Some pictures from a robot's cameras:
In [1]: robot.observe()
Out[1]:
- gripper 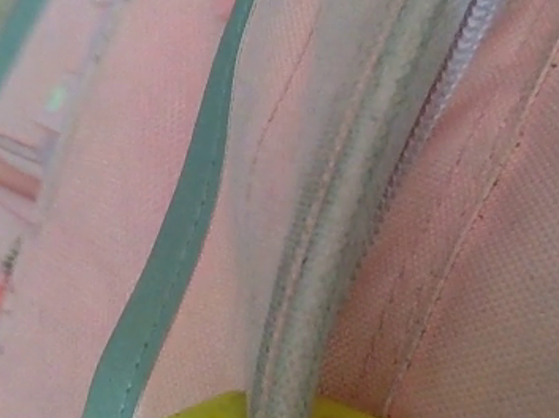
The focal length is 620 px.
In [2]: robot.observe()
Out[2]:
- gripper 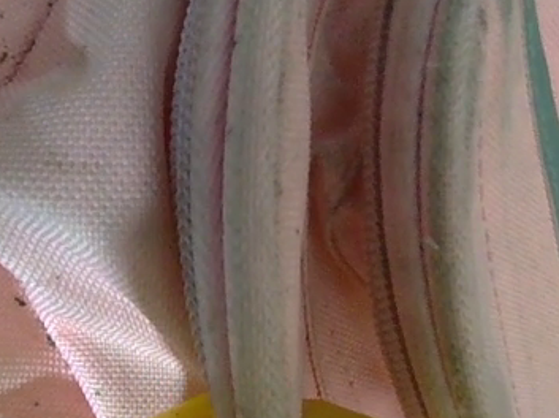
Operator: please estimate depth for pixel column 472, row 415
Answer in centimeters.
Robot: Pixel column 472, row 415 is at a depth of 9.7cm.
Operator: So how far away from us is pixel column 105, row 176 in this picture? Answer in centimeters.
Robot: From the viewpoint of this photo, pixel column 105, row 176 is 8.1cm away.
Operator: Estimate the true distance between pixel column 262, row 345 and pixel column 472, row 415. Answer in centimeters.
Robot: From pixel column 262, row 345 to pixel column 472, row 415 it is 4.2cm.
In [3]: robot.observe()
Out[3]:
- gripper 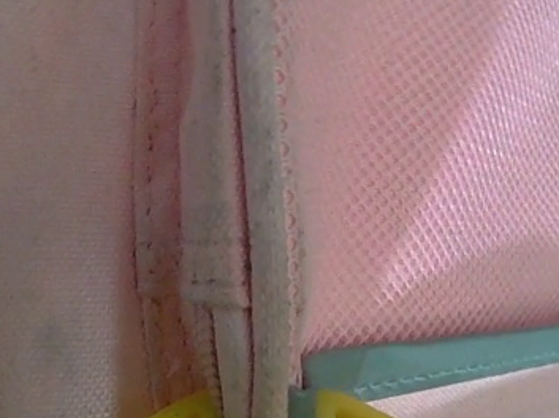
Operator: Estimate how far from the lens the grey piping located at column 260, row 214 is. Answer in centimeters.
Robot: The camera is separated from the grey piping located at column 260, row 214 by 7.9cm.
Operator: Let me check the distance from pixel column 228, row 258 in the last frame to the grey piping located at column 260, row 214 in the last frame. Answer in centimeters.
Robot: The distance separating pixel column 228, row 258 in the last frame and the grey piping located at column 260, row 214 in the last frame is roughly 0.7cm.
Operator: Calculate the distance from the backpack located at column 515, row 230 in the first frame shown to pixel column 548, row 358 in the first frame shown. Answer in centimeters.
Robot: The segment joining the backpack located at column 515, row 230 in the first frame shown and pixel column 548, row 358 in the first frame shown has a length of 1.7cm.
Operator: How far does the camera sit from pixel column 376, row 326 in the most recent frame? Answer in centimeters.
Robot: The estimated depth of pixel column 376, row 326 in the most recent frame from the camera is 10.3cm.
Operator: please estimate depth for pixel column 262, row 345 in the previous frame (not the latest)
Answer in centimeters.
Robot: Pixel column 262, row 345 in the previous frame (not the latest) is at a depth of 7.3cm.
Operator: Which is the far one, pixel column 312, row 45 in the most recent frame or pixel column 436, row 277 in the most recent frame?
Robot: Of the pair pixel column 312, row 45 in the most recent frame and pixel column 436, row 277 in the most recent frame, the one farther out is pixel column 436, row 277 in the most recent frame.
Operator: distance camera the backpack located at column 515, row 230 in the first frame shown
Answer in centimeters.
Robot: The depth of the backpack located at column 515, row 230 in the first frame shown is 8.3cm.
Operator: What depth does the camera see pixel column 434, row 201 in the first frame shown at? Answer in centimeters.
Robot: Pixel column 434, row 201 in the first frame shown sits 8.8cm from the camera.
